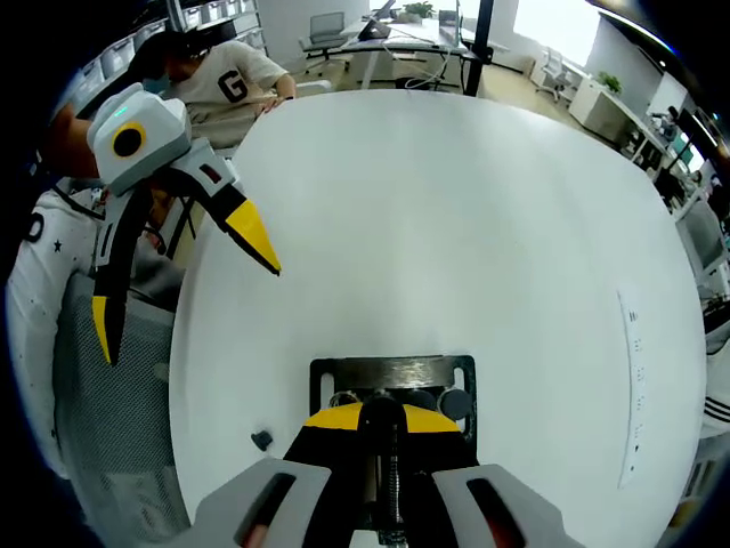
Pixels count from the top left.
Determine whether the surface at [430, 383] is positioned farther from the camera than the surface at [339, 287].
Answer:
no
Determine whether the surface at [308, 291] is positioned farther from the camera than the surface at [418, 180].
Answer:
no
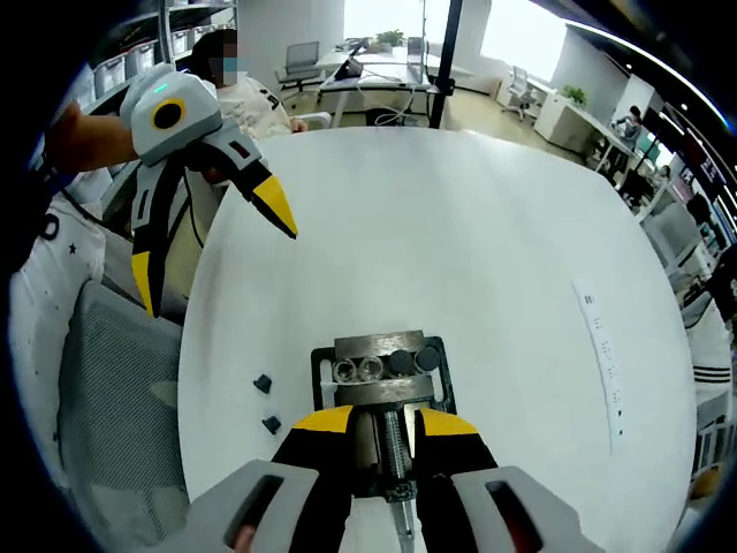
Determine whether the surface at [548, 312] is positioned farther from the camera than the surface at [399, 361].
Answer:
yes
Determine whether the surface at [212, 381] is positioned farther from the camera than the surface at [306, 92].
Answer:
no
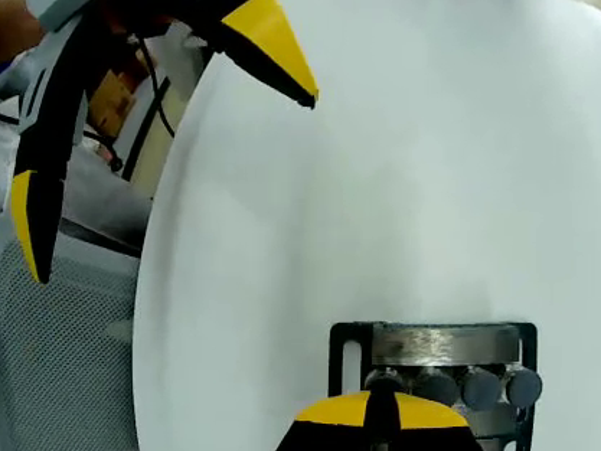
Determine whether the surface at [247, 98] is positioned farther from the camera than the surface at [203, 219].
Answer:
yes
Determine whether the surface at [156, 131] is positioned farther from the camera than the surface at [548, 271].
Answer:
yes
